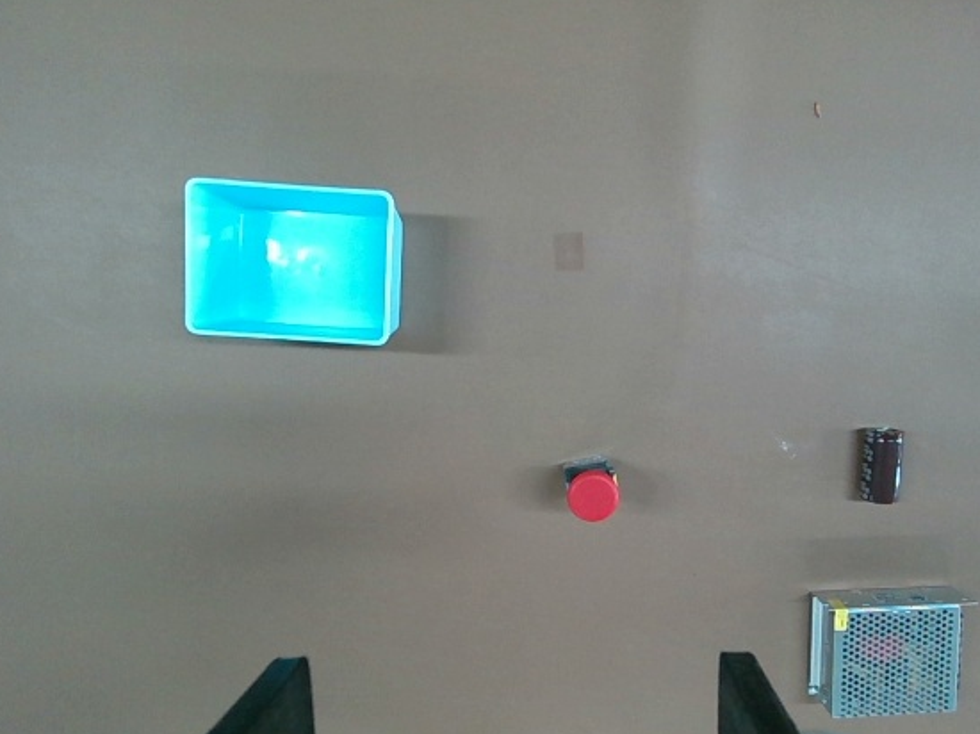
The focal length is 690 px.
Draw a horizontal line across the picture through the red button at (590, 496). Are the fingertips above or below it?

The fingertips appear below the red button at (590, 496) in the picture.

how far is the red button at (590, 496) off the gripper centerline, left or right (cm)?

Just about 3.0 centimeters to the right.

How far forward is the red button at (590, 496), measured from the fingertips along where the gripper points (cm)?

Looks like 34.6 centimeters.

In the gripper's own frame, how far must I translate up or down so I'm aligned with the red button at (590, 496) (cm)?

The gripper should go 3.2 centimeters down.

